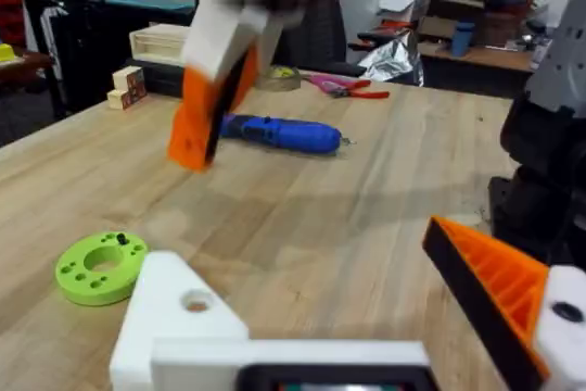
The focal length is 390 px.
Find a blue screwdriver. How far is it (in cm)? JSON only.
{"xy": [303, 136], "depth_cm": 59.4}
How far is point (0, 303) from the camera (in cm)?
36.2
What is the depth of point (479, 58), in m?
1.72
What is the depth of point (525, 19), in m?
1.80
